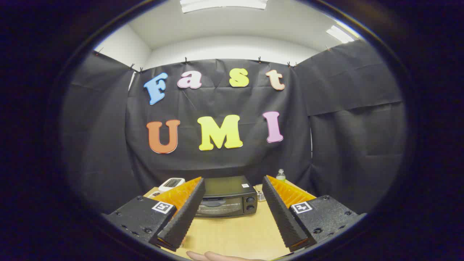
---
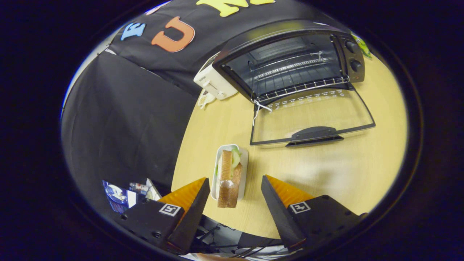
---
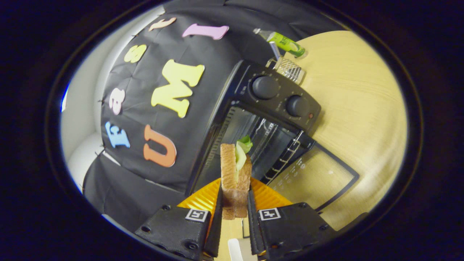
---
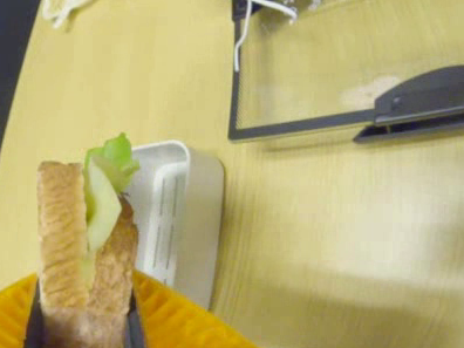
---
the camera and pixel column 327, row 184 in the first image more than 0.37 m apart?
yes
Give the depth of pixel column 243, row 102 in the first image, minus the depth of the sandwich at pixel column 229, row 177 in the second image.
0.893 m
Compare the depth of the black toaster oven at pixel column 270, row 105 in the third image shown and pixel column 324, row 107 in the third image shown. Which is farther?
pixel column 324, row 107 in the third image shown
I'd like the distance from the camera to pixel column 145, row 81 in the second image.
roughly 0.600 m
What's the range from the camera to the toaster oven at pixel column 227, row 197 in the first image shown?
roughly 0.410 m
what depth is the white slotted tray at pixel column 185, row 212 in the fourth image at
roughly 0.223 m
